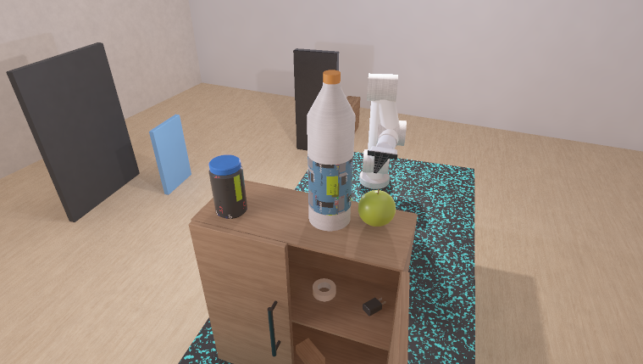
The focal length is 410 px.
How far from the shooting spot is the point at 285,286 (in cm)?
84.1

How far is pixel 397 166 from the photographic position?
1.99 m

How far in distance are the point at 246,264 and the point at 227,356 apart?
379 millimetres

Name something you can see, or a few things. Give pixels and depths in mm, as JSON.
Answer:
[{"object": "plug", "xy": [373, 306], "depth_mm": 927}, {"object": "block", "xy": [310, 355], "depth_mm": 1063}, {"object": "jar", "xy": [228, 186], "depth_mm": 810}]

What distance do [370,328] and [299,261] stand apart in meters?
0.27

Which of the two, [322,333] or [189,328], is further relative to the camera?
[189,328]

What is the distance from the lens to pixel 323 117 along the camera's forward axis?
0.70 m

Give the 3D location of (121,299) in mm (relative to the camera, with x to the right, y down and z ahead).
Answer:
(-1024, 603, 2032)

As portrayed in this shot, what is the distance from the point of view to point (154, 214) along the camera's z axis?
2.65m

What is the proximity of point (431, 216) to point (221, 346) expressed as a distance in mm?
967

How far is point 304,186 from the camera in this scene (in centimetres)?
183.7

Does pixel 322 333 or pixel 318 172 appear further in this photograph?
pixel 322 333

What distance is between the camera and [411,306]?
125.3cm

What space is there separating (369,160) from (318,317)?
0.96 m

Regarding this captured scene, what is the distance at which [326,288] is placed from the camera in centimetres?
100.1

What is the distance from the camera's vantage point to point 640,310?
2010 mm

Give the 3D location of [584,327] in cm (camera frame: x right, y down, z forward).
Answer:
(122.8, 67.6, 192.2)

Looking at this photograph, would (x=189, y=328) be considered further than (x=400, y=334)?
Yes
